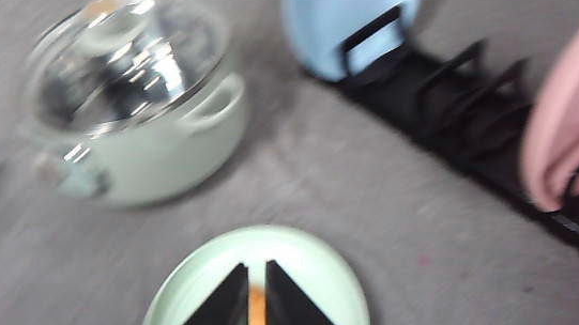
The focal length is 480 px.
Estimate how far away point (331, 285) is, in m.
0.454
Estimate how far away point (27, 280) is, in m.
0.531
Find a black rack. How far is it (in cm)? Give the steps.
Position in the image: (463, 114)
Edges: (453, 167), (525, 60)
Span in the image = √((525 − 453)² + (167 − 60)²) = 129 px
Real span ≈ 13.2 cm
Depth = focal length × real span / span in the image = 480 × 13.2 / 129 = 49.1 cm
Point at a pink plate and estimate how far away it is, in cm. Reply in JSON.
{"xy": [568, 77], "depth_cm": 34.6}
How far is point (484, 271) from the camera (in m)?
0.451
